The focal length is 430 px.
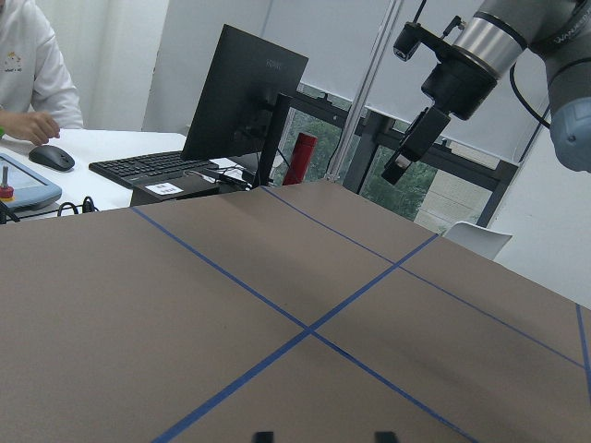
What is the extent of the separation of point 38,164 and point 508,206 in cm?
194.3

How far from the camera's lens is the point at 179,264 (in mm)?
654

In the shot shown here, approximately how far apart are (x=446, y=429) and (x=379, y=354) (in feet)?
0.426

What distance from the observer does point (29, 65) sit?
1291mm

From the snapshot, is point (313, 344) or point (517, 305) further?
point (517, 305)

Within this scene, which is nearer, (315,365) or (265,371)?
(265,371)

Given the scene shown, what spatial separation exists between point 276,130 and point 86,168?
51.0cm

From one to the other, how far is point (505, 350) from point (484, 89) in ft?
1.577

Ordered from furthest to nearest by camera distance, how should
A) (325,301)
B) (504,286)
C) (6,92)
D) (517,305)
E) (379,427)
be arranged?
1. (6,92)
2. (504,286)
3. (517,305)
4. (325,301)
5. (379,427)

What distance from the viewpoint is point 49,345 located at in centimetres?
43.0

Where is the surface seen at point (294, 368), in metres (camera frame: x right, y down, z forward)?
(-0.002, 0.178, 0.525)

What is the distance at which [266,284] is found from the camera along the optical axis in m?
0.684

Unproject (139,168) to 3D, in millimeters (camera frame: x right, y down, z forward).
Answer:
(-431, -152, 1189)

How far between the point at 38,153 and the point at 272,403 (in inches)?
36.15

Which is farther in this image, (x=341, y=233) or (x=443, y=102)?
(x=341, y=233)

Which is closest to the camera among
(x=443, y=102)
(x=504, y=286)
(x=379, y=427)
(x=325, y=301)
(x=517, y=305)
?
(x=379, y=427)

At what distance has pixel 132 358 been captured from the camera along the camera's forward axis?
45.3 cm

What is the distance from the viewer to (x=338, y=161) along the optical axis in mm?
1392

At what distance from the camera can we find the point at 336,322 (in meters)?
0.653

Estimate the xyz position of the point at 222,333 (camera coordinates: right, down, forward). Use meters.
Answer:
(-0.092, 0.139, 0.539)

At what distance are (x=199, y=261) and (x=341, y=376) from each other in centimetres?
28.3

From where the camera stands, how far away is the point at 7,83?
127.3 cm

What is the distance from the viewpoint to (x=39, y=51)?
1.298 metres
